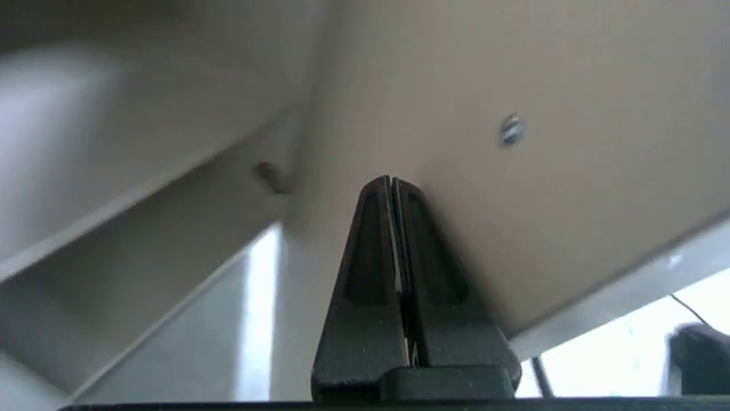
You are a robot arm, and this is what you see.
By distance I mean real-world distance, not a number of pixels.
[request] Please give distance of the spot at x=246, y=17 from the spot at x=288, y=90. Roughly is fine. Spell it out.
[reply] ten centimetres
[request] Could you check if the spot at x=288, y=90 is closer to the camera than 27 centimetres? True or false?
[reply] false
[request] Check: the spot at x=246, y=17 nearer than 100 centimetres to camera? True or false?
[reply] true
